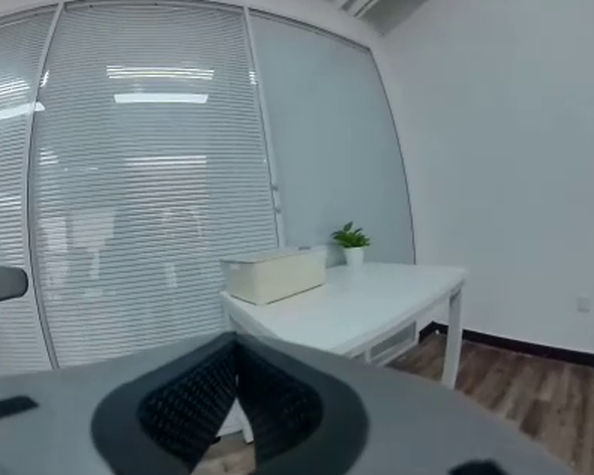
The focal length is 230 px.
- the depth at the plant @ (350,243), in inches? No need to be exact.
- about 45 in
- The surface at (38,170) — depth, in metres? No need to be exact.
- about 0.51 m
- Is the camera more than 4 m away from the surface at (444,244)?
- no
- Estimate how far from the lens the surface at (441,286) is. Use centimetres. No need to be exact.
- about 66 cm
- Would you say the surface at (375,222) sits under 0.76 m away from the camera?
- no
